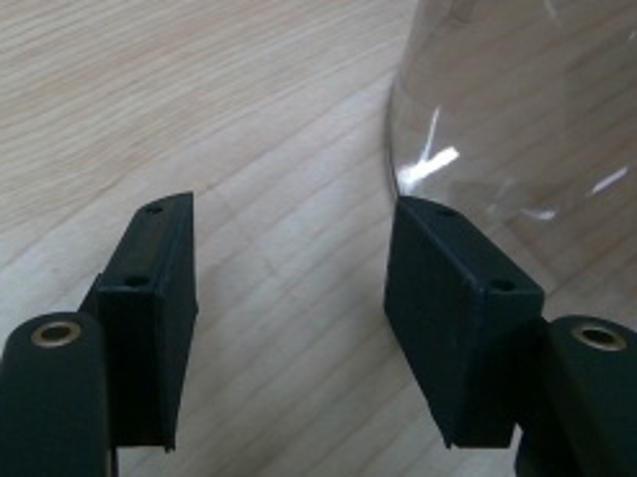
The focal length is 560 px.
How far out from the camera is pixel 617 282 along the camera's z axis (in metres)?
0.124

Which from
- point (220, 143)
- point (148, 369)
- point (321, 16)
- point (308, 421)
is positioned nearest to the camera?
point (148, 369)

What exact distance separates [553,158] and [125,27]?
107 mm

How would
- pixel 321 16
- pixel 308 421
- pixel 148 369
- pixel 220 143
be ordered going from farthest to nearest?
pixel 321 16
pixel 220 143
pixel 308 421
pixel 148 369

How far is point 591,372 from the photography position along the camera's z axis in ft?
0.213

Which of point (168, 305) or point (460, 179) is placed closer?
point (168, 305)

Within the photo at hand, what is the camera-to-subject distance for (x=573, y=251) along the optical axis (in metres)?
0.124

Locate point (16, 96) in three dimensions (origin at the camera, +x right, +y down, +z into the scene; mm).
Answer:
(-72, -34, 125)

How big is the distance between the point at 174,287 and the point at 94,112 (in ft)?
0.225

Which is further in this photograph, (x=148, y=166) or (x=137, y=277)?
(x=148, y=166)

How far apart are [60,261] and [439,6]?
0.372 ft

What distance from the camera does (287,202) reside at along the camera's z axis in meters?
0.122

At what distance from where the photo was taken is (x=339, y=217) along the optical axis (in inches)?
4.82

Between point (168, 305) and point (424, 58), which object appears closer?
point (168, 305)

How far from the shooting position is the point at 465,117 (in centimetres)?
12.6

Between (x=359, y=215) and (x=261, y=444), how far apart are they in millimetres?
51

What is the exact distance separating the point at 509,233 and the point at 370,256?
27mm

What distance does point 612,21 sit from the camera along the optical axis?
0.499 feet

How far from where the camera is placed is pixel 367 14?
151mm

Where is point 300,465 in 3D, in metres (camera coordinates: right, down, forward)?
(-0.003, 0.040, 0.099)

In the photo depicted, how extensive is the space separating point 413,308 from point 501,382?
1.8cm

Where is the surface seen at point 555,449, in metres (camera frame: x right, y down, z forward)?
(0.027, 0.024, 0.069)

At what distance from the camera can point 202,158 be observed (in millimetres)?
124
